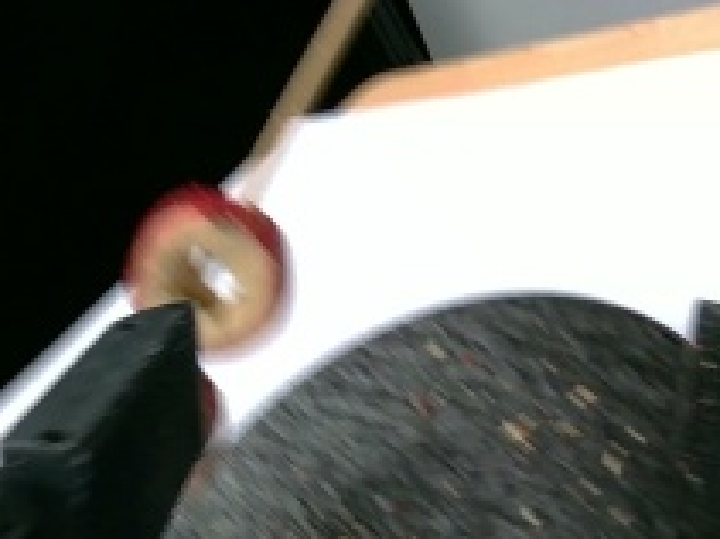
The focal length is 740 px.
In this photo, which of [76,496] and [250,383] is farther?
[250,383]

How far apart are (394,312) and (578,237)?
0.300 feet

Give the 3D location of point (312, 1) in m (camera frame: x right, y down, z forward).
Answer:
(-0.103, -0.587, 1.643)

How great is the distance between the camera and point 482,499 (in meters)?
0.224

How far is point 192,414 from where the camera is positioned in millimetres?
92

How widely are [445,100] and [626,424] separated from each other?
0.359 meters

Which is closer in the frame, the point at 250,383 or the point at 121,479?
the point at 121,479

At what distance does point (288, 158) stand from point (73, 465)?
0.578 meters

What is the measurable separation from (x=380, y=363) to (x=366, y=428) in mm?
28

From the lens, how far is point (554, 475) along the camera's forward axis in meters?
0.214

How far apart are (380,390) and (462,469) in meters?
0.054

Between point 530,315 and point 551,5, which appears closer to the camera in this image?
point 530,315

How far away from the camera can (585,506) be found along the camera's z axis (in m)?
0.200

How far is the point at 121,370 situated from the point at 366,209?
38.0cm

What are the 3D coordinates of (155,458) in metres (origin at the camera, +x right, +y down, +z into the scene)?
(-0.022, 0.021, 0.080)

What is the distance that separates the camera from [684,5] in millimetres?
1449

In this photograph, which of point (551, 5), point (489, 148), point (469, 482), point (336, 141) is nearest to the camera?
point (469, 482)

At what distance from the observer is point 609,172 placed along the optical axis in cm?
34.0

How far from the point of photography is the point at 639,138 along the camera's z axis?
347mm

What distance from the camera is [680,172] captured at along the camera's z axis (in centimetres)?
30.9

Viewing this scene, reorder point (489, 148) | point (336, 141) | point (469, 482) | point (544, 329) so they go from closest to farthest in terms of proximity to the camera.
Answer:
point (469, 482)
point (544, 329)
point (489, 148)
point (336, 141)

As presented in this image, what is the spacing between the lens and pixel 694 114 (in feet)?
1.104

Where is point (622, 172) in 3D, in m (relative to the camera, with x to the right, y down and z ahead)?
(0.119, -0.044, 0.334)
